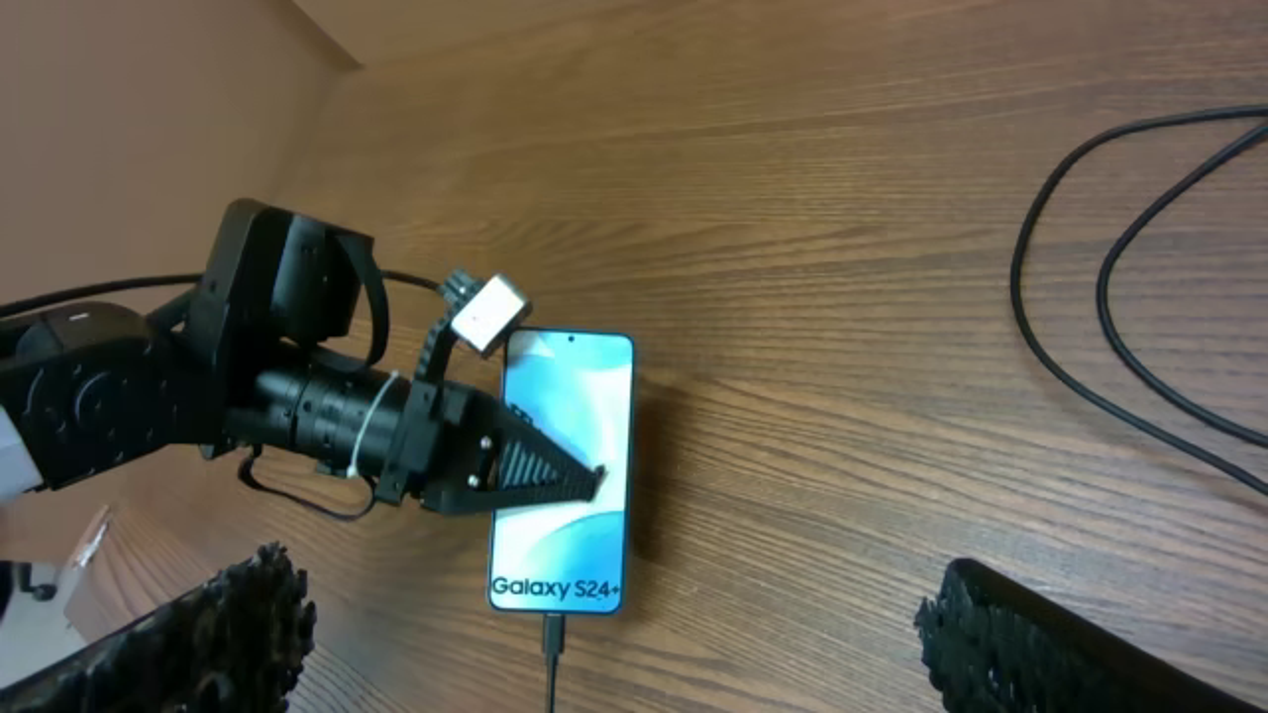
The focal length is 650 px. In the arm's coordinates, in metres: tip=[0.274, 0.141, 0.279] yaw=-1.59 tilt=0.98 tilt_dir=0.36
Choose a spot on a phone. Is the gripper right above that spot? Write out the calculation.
Phone: at (557, 543)
Where the gripper would land: (904, 642)
Offset right in the image ≈ -0.161 m
Offset up in the image ≈ 0.050 m
Image right, in the arm's axes = (cos(yaw), sin(yaw)) = (cos(-1.59), sin(-1.59)) = (-0.019, -1.000)
Image up, in the arm's axes = (-sin(yaw), cos(yaw)) = (1.000, -0.019)
Move = offset right · image right + offset up · image up = -0.161 · (-0.019, -1.000) + 0.050 · (1.000, -0.019) = (0.053, 0.160) m
Goal = tip + move = (0.274, 0.141) + (0.053, 0.160) = (0.327, 0.301) m
Length of the move = √(0.053² + 0.160²) = 0.169 m
Lined up (within 0.02 m)? 0.169 ≥ 0.02, so no
